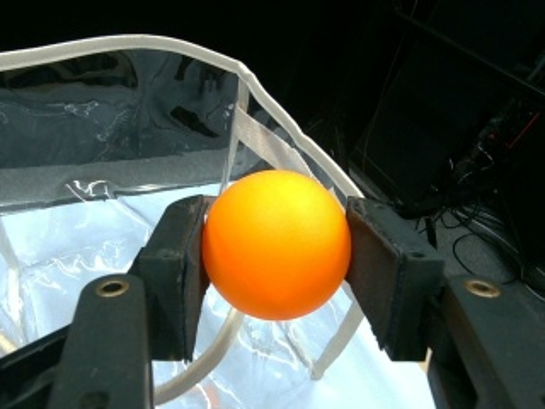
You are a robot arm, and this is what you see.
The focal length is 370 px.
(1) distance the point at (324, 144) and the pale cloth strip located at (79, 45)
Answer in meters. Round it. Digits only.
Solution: 1.3
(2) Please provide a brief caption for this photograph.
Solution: Gripper holding an orange ball above a clear bag
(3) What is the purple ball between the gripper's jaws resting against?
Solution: The ball is orange rather than purple, and it is held between the two dark jaws.
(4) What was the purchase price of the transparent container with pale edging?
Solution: Cannot be determined from the photo.
